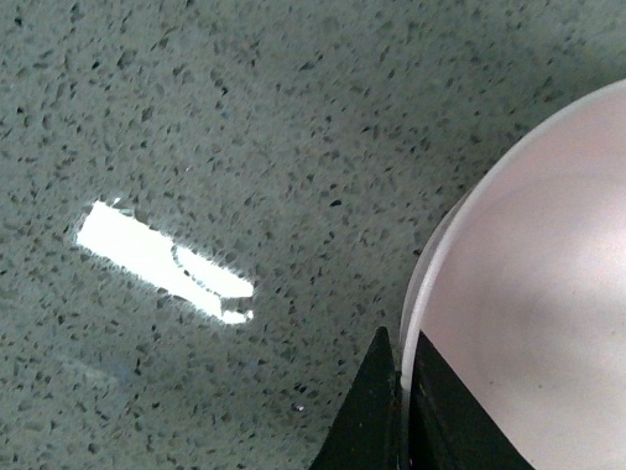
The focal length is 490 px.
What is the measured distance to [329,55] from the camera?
0.127 meters

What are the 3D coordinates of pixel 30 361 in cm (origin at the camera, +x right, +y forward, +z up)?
(-7.2, 13.0, -3.3)

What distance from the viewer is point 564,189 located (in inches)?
4.91

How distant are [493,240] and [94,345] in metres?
0.107

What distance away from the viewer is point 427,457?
7.5 centimetres

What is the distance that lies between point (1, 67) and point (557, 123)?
129 mm

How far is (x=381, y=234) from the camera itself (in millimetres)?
130

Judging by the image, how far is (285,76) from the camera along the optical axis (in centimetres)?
12.7

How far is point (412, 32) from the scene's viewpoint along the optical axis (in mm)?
127

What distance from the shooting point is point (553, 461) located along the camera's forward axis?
0.131 meters

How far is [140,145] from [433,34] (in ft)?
0.266

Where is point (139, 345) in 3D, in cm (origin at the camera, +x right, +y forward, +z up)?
(-4.5, 13.1, -2.9)

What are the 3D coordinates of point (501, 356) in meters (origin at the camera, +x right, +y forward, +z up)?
(0.052, 0.134, -0.034)

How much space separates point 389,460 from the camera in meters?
0.066

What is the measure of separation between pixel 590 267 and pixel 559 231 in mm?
15

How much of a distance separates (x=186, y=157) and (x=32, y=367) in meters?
0.067

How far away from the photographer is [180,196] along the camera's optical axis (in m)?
0.129

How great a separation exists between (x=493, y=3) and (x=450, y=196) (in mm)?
52
